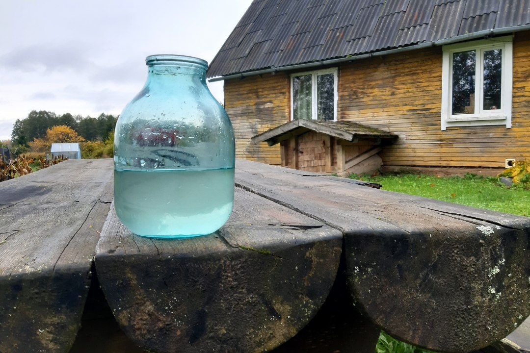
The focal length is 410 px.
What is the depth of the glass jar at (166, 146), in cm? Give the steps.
Edges: (173, 54), (173, 238)
True size: about 36.6 cm
Apparent size = 238 - 54 = 184 px
Distance from the camera = focal length * true size / apparent size = 410 * 36.6 / 184 = 81.6 cm
